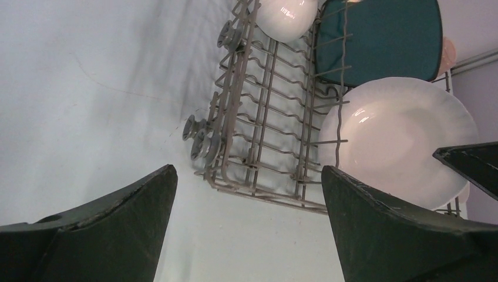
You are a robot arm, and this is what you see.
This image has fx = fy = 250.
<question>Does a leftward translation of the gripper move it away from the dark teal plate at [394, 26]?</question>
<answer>yes</answer>
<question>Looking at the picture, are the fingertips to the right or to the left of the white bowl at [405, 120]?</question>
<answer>left</answer>
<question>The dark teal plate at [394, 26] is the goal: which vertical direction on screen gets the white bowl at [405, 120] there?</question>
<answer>up</answer>
